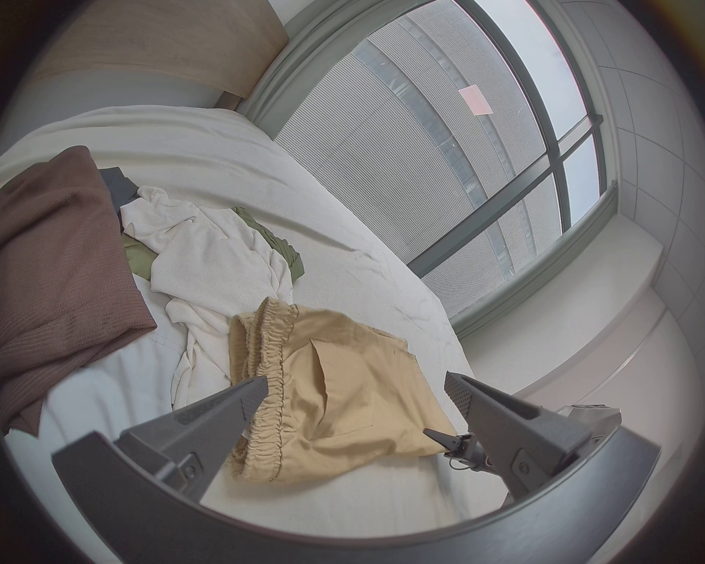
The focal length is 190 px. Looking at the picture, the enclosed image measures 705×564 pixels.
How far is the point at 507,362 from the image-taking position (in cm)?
140.6

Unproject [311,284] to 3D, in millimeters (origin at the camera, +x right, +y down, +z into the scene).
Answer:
(-79, 4, 366)

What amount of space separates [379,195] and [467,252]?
82.5 cm

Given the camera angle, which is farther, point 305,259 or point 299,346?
point 305,259

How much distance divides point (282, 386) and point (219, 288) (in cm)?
11.4

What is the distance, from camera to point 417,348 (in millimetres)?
563

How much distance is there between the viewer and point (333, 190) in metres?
1.10

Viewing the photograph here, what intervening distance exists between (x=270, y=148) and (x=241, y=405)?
3.031ft

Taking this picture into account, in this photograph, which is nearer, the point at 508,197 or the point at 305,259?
the point at 305,259

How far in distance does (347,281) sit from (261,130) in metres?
0.94

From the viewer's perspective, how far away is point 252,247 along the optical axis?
25.4 centimetres

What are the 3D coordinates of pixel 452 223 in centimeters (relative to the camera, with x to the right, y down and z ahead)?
(76.5, -45.2, 130.9)

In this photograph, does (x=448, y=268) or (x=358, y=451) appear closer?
(x=358, y=451)

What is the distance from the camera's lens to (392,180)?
3.630 ft

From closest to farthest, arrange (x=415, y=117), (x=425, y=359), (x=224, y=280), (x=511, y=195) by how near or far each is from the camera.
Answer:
(x=224, y=280)
(x=425, y=359)
(x=415, y=117)
(x=511, y=195)

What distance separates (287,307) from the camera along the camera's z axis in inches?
6.60

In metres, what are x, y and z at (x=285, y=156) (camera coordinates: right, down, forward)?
(-0.307, -0.583, 0.751)

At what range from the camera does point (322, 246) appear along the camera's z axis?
498 mm

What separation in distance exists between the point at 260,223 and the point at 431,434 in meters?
0.53

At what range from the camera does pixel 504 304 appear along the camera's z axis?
1538 mm

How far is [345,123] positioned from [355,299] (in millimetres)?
1030

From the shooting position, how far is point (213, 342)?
0.14 metres

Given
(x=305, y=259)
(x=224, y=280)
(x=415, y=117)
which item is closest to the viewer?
(x=224, y=280)
